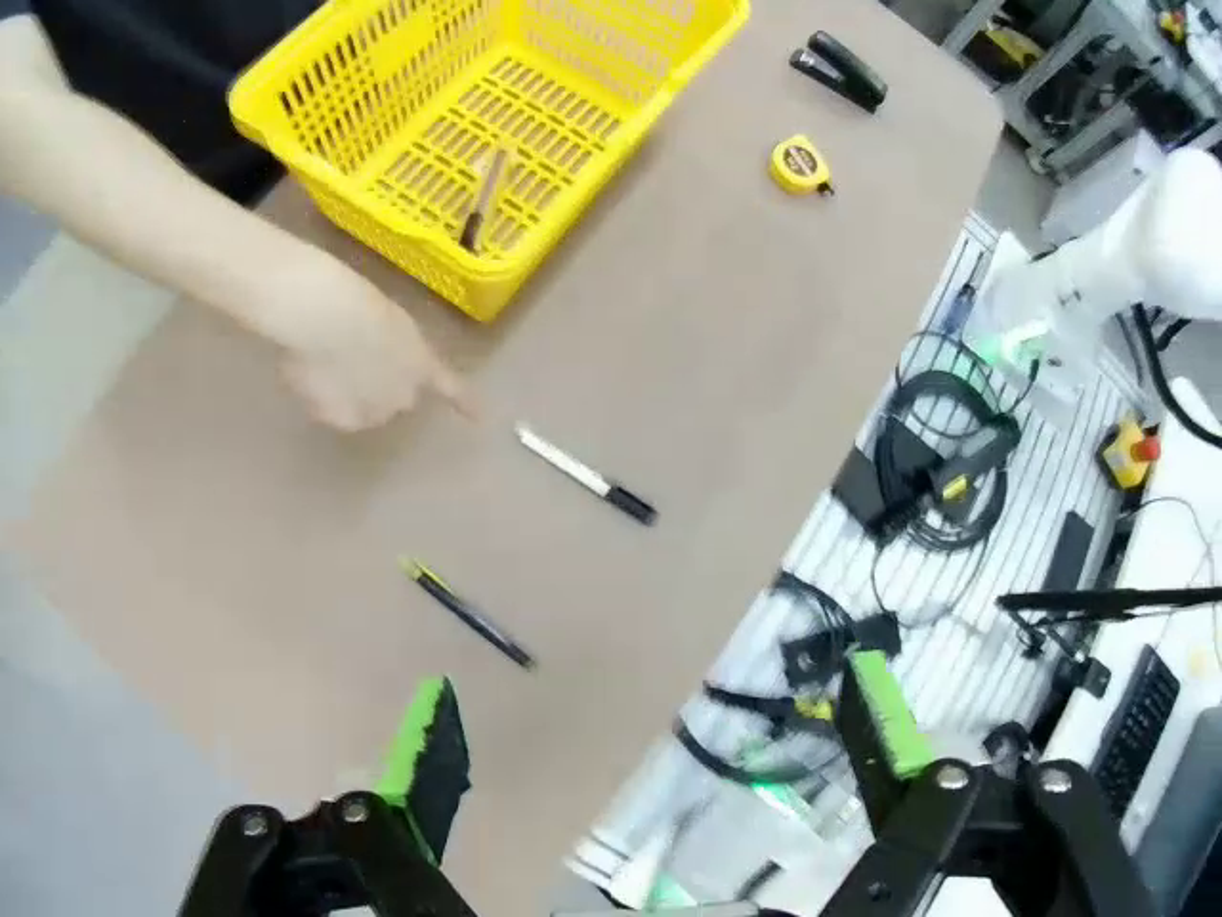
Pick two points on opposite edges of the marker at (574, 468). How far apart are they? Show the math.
Actual size: about 13.5 cm
Endpoints: (517, 433), (654, 519)
Apparent size = sqrt((654 - 517)^2 + (519 - 433)^2) = 162 px
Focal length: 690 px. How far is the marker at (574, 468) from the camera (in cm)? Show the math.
Distance from the camera = focal length * actual size / apparent size = 690 * 13.5 / 162 = 57.5 cm
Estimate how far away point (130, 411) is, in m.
0.51
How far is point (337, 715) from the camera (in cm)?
51.1
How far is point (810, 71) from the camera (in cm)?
70.2
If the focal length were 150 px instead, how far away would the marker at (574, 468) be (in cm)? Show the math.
Distance from the camera = focal length * actual size / apparent size = 150 * 13.5 / 162 = 12.5 cm
